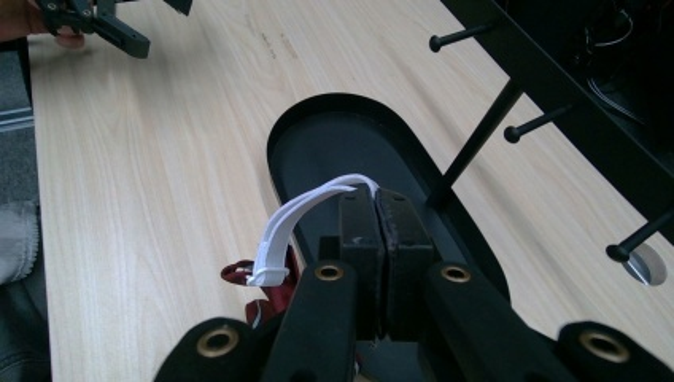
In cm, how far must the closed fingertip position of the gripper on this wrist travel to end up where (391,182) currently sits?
25.2

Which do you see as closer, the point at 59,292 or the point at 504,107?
the point at 504,107

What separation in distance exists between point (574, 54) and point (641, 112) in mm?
422

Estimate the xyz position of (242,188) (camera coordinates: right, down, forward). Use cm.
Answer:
(-9.2, -0.2, 33.9)

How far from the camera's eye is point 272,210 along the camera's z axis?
1.085 feet

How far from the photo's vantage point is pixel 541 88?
187 millimetres

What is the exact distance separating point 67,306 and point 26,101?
1163 millimetres

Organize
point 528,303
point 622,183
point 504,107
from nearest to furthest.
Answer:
point 622,183 → point 504,107 → point 528,303

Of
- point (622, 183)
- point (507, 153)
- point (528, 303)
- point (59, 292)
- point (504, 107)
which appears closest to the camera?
point (622, 183)

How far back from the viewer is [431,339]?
0.229 ft

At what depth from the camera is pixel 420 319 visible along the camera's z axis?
7.6 cm

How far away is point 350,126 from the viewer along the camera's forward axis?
0.390 m

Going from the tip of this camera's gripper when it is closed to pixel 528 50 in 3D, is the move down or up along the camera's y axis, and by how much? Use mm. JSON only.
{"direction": "up", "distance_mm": 82}

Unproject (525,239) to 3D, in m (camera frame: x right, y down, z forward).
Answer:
(0.191, 0.049, 0.348)

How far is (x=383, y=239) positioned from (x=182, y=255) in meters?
0.266

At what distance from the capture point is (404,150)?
37.5 cm

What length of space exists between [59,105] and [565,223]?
548 mm

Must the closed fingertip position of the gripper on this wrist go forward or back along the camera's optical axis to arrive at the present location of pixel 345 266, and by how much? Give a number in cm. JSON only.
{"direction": "back", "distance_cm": 4.0}

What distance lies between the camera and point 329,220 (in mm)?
331

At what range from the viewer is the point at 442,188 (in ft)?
1.044

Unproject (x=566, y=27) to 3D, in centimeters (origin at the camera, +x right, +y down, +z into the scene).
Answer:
(80.3, -56.8, 119.7)

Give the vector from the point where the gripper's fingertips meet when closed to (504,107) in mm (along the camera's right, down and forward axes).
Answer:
(99, -60, 109)

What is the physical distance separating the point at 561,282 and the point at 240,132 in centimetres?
35.6

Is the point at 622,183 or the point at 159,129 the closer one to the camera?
the point at 622,183

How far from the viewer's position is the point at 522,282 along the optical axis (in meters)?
0.324

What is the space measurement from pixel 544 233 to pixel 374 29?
1.129ft

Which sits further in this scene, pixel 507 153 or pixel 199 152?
pixel 507 153
